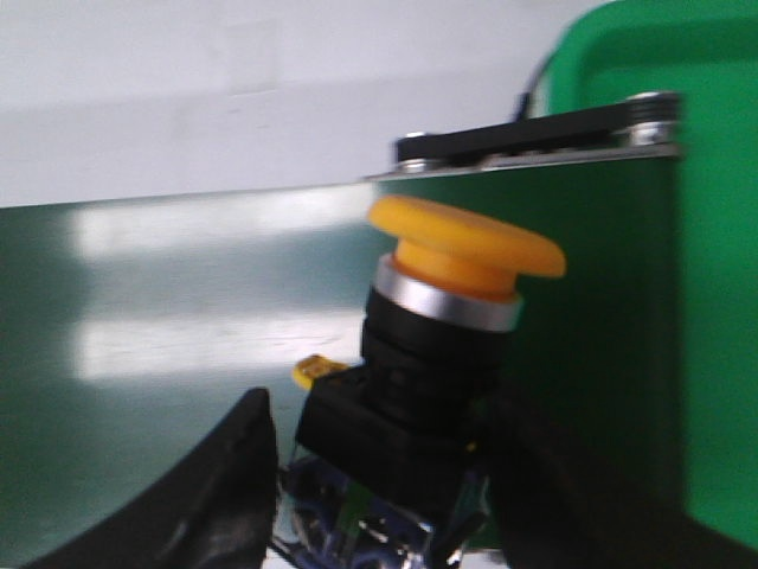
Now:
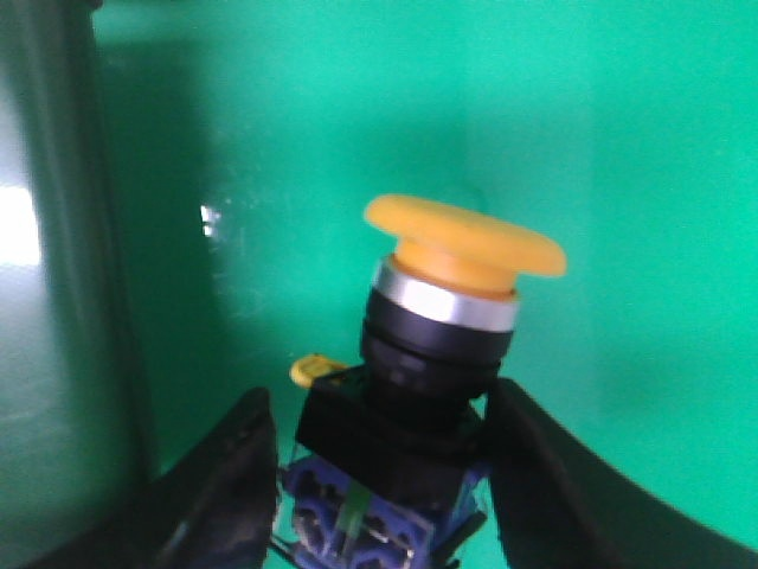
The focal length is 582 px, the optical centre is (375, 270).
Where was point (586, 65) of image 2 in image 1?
out of view
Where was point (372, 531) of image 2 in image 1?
moved
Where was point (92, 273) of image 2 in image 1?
[662, 279]
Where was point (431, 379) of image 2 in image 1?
moved
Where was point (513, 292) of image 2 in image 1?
moved
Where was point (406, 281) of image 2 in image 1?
moved
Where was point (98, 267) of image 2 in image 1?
[662, 278]
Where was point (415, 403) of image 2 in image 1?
moved
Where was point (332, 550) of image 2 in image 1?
moved
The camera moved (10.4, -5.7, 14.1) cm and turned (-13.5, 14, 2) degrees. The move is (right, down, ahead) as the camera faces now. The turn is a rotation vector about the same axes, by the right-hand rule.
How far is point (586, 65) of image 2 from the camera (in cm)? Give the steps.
Same point in image 1: out of view, so can't triangulate
Estimated depth ≈ 18.4 cm
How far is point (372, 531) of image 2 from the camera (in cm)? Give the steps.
Same point in image 1: it moved, so can't triangulate
Estimated depth ≈ 10.2 cm
